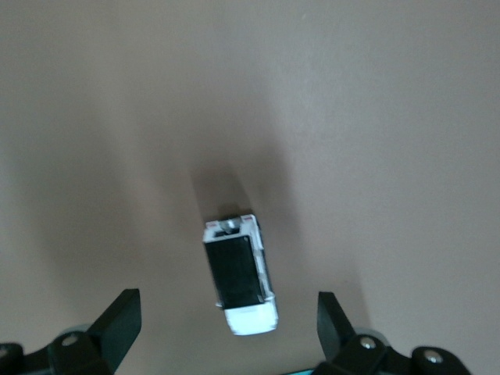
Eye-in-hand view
In the direction the gripper is pointing, how far off is the white jeep toy at (237, 274)? (Unit: inches) 4.1 in
